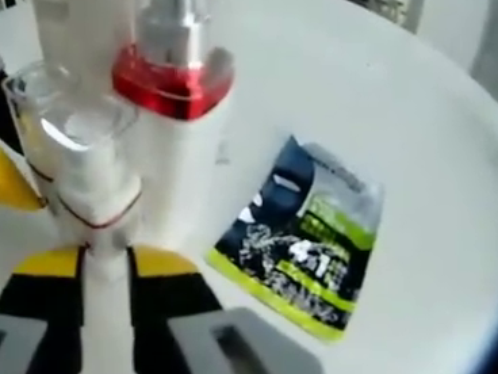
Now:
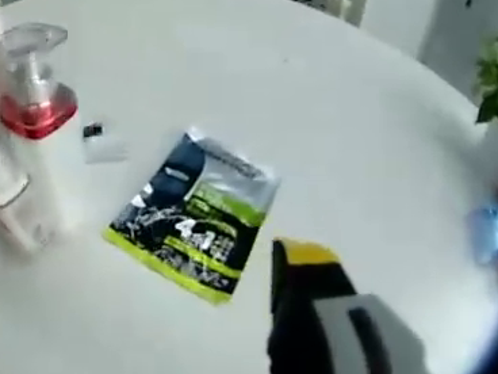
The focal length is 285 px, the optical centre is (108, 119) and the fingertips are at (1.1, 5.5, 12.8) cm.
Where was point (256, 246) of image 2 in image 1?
[369, 274]
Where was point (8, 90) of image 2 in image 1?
[136, 39]
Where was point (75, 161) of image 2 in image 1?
[207, 159]
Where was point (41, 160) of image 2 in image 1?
[177, 153]
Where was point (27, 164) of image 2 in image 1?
[144, 162]
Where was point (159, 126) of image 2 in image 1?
[260, 126]
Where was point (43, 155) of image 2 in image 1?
[183, 145]
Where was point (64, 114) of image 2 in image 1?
[220, 87]
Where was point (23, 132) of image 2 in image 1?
[162, 106]
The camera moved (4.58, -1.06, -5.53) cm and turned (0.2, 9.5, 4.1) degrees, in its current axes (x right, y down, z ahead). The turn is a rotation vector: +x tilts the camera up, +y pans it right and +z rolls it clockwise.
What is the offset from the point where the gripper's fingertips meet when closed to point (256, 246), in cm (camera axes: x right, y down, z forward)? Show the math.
Same point in image 1: (369, 274)
Lens distortion: too large to triangulate
Depth by eye ≈ 20.2 cm
Right of the camera ≈ 12.7 cm
Down from the camera ≈ 10.9 cm
From the fingertips = (right, down, depth) - fingertips = (12.7, 10.9, 20.2) - (1.1, 5.5, 12.8) = (11.6, 5.4, 7.4) cm
Would closing now pinch that exact spot? no
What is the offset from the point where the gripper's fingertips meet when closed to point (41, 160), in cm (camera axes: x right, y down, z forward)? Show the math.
Same point in image 1: (177, 153)
Lens distortion: small
Corrected for the turn = (177, 153) rotated by (-0.2, -9.5, -4.1) degrees = (131, 150)
Disparity in x = 131 - 41 = 90 px
Pixels from centre = 131 - 108 = 23 px
Depth = (focal length * move right - pixels from centre * move ahead) / disparity = (285 * 4.58 - 23 * (-5.53)) / 90 = (1305.3 - (-127.19)) / 90 = 1432.49 / 90 = 15.9 cm
Right of the camera ≈ -3.9 cm
Down from the camera ≈ 2.4 cm
From the fingertips = (right, down, depth) - fingertips = (-3.9, 2.4, 15.9) - (1.1, 5.5, 12.8) = (-5.0, -3.1, 3.1) cm
Would closing now pinch that exact spot? no
